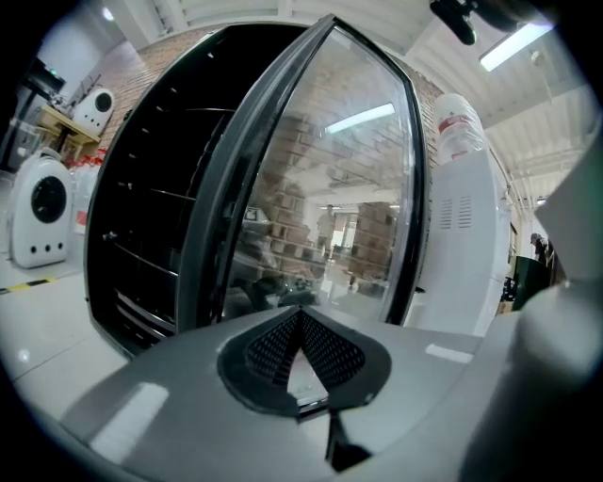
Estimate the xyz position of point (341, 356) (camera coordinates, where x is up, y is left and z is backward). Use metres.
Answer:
(-0.061, -0.021, -0.059)

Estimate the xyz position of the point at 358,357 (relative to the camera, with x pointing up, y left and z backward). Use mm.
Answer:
(-53, -25, -49)

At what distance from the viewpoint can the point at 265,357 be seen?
6.2 cm

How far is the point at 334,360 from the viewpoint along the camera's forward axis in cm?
6.3

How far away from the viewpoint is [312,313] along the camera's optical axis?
9.2 centimetres

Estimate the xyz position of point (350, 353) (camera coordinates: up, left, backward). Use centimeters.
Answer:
(-5.6, -2.3, -5.5)

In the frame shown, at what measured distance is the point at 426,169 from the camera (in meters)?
0.250

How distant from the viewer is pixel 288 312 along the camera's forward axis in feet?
0.317

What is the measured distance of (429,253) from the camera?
1.530 feet

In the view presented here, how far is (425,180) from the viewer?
0.820ft

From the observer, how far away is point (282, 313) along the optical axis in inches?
3.69

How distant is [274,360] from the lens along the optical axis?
0.228 ft
